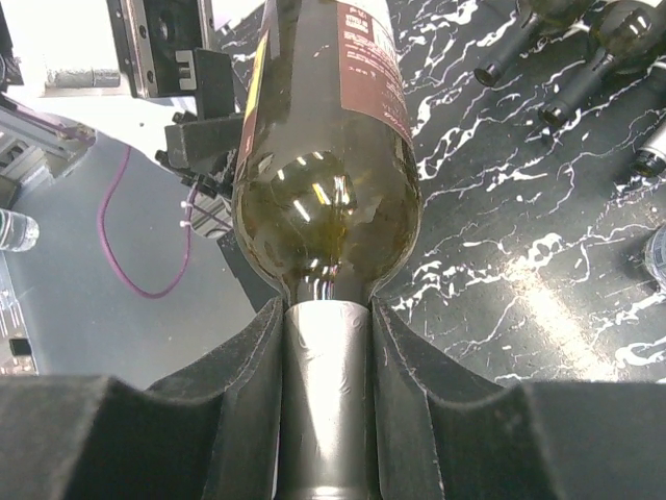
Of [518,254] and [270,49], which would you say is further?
[518,254]

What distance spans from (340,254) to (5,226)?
744mm

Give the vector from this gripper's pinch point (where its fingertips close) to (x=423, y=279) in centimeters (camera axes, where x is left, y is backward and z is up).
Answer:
(-10.5, -32.2, -1.0)

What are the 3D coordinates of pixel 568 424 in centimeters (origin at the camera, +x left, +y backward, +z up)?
(-1.9, -3.3, -1.4)

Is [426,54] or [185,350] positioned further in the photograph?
[185,350]

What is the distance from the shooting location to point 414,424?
74mm

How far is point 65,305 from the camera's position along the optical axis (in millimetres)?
653

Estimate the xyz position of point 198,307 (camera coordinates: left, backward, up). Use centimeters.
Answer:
(18.8, -56.5, -7.4)

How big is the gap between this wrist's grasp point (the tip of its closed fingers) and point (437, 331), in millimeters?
335

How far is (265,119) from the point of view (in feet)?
0.48

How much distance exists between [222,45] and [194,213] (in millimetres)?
274

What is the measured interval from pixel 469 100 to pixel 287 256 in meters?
0.44

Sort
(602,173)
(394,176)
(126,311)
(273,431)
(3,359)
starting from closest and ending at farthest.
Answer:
(273,431)
(394,176)
(602,173)
(126,311)
(3,359)

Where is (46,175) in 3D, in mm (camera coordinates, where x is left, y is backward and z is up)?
(519, -729, 142)

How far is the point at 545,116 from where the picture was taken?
16.50 inches

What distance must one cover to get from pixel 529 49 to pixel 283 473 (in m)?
0.54

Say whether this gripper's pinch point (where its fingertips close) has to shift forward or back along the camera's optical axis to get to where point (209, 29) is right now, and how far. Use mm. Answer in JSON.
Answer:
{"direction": "forward", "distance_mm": 120}

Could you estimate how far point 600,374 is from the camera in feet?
1.30

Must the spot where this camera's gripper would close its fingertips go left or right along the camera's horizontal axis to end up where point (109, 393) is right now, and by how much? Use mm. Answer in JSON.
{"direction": "left", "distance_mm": 19}

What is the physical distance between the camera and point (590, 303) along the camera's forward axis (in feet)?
1.35

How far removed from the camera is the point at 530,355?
0.42m

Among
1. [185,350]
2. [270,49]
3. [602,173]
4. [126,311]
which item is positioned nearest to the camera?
[270,49]

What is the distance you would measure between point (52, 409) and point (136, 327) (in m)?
0.63

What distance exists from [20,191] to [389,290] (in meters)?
0.71

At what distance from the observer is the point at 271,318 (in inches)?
4.77

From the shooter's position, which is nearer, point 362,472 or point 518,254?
point 362,472

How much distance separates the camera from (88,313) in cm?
63.2
